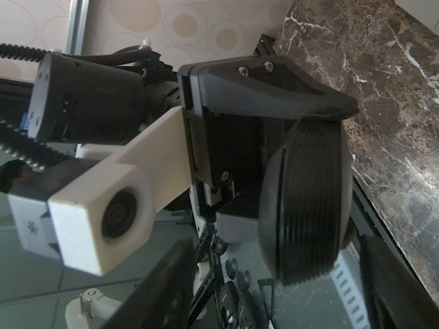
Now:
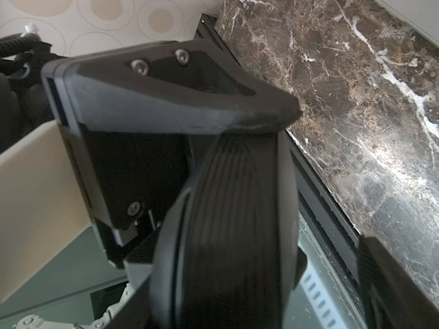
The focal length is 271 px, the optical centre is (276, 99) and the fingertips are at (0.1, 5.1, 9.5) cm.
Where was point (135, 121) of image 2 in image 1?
[241, 109]
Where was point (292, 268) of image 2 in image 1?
[347, 218]
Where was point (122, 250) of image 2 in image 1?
[211, 209]
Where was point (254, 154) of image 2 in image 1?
[326, 133]
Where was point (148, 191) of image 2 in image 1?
[233, 166]
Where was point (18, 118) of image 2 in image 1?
[146, 104]
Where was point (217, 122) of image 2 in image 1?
[298, 110]
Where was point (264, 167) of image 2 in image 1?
[333, 142]
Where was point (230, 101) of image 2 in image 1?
[308, 97]
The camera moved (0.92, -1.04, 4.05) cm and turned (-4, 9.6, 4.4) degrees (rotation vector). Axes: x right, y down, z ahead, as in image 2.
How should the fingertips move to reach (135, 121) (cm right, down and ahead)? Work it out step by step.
In image 1: (241, 109)
Lens distortion: small
Corrected for the turn = (241, 109) rotated by (4, -9.6, -4.4) degrees = (194, 95)
Disparity in x = 194 − 135 = 59 px
Pixels from centre = 194 − 276 = -82 px
Depth = (focal length × move right − pixels from centre × move ahead) ÷ disparity = (271 × 0.92 − (-82) × 4.05) ÷ 59 = (249.32 − (-332.1)) ÷ 59 = 581.42 ÷ 59 = 9.9 cm
Right of the camera = (x − centre x) × depth ÷ focal length = (135 − 276) × 9.9 ÷ 271 = -5.2 cm
Down from the camera = (y − centre y) × depth ÷ focal length = (121 − 99) × 9.9 ÷ 271 = 0.8 cm
Offset = (right, down, depth) − fingertips = (-5.2, 0.8, 9.9) − (0.1, 5.1, 9.5) = (-5.3, -4.3, 0.4) cm
Between the fingers? no
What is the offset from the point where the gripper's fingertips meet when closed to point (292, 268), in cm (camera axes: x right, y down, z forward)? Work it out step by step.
In image 1: (347, 218)
Lens distortion: small
Corrected for the turn = (347, 218) rotated by (4, -9.6, -4.4) degrees = (307, 189)
Disparity in y = 189 − 268 = -79 px
Pixels from centre = 189 − 99 = 90 px
Depth = (focal length × move down − pixels from centre × move ahead) ÷ disparity = (271 × (-1.04) − 90 × 4.05) ÷ (-79) = (-281.84 − 364.5) ÷ (-79) = -646.34 ÷ (-79) = 8.2 cm
Right of the camera ≈ 0.5 cm
Down from the camera ≈ 4.8 cm
Offset = (right, down, depth) − fingertips = (0.5, 4.8, 8.2) − (0.1, 5.1, 9.5) = (0.4, -0.3, -1.3) cm
Between the fingers? yes
